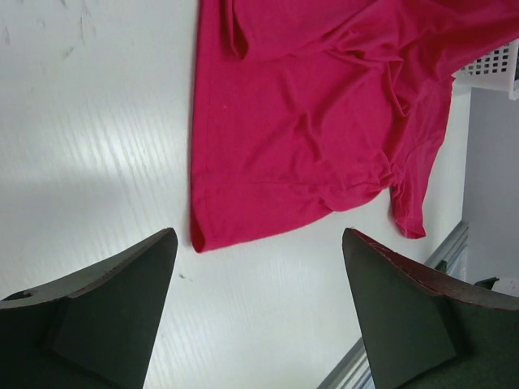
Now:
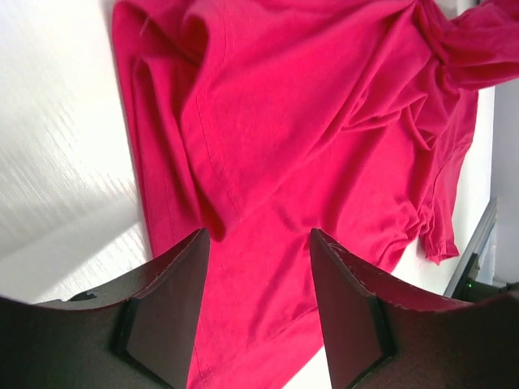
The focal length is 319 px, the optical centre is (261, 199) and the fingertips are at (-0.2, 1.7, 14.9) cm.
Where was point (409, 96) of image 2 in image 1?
[389, 54]
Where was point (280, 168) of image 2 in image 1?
[288, 43]
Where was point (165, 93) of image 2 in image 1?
out of view
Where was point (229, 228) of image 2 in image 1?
[251, 50]
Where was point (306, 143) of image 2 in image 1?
[309, 33]
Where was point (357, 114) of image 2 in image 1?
[348, 42]
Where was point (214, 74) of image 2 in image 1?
out of view
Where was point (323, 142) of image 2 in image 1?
[321, 41]
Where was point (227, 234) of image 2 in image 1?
[248, 54]
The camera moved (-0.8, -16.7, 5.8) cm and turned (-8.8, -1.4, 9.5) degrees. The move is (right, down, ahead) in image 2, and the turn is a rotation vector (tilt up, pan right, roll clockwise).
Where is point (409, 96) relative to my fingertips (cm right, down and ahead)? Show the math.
In image 1: (389, 54)
Lens distortion: small
Without the rotation = (389, 54) rotated by (8.8, 1.4, -9.5) degrees = (378, -35)
Shift in y = -35 - 96 = -131 px
Pixels from centre = -35 - 199 = -234 px
Depth = (focal length * move down - pixels from centre * move ahead) / shift = (319 * (-16.7) - (-234) * 5.8) / (-131) = (-5327.3 - (-1357.2)) / (-131) = -3970.1 / (-131) = 30.3 cm
Right of the camera = (x - centre x) * depth / focal length = (409 - 261) * 30.3 / 319 = 14.1 cm
Down from the camera = (y - centre y) * depth / focal length = (96 - 199) * 30.3 / 319 = -9.8 cm
Offset = (right, down, depth) - fingertips = (14.1, -9.8, 30.3) - (-0.2, 1.7, 14.9) = (14.3, -11.5, 15.4) cm
Is that point where the fingertips would close? no
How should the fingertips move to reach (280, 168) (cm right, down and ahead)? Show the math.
In image 1: (288, 43)
Lens distortion: small
Without the rotation = (288, 43) rotated by (8.8, 1.4, -9.5) degrees = (266, -27)
Shift in y = -27 - 168 = -195 px
Pixels from centre = -27 - 199 = -226 px
Depth = (focal length * move down - pixels from centre * move ahead) / shift = (319 * (-16.7) - (-226) * 5.8) / (-195) = (-5327.3 - (-1310.8)) / (-195) = -4016.5 / (-195) = 20.6 cm
Right of the camera = (x - centre x) * depth / focal length = (280 - 261) * 20.6 / 319 = 1.2 cm
Down from the camera = (y - centre y) * depth / focal length = (168 - 199) * 20.6 / 319 = -2.0 cm
Offset = (right, down, depth) - fingertips = (1.2, -2.0, 20.6) - (-0.2, 1.7, 14.9) = (1.4, -3.7, 5.7) cm
Is that point where the fingertips would close? no
